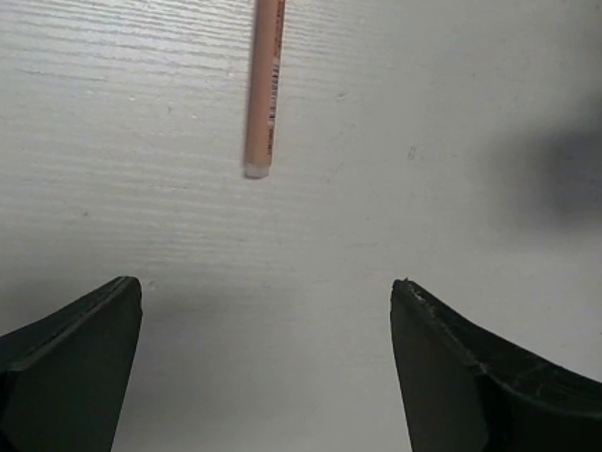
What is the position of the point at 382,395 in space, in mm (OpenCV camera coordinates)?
(45, 93, 304)

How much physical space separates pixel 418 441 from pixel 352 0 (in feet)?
0.673

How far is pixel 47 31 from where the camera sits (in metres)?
0.214

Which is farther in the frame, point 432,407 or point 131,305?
point 131,305

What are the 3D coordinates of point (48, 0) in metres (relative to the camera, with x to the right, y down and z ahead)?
(-0.100, -0.089, 0.213)

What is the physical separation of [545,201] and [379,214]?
107 mm

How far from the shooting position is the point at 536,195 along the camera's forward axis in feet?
1.039

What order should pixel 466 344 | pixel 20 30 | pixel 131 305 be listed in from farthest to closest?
pixel 20 30 > pixel 131 305 > pixel 466 344

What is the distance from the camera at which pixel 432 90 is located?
0.920ft

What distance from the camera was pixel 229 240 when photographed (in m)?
0.257

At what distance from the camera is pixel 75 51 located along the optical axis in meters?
0.219

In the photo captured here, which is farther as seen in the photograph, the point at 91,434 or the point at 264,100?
the point at 264,100

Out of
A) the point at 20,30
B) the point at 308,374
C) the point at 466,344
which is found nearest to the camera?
the point at 466,344

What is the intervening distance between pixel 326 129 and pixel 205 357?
0.405ft

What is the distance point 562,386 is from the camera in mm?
77

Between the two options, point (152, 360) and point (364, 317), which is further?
point (364, 317)

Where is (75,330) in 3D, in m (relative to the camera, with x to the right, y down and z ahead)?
(-0.043, 0.020, 0.103)

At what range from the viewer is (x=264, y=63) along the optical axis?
0.789ft

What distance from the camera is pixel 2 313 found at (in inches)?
8.94

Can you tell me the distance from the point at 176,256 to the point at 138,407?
0.075 metres

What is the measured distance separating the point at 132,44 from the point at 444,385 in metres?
0.190

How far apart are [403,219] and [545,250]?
3.92 inches

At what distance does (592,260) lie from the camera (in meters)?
0.342
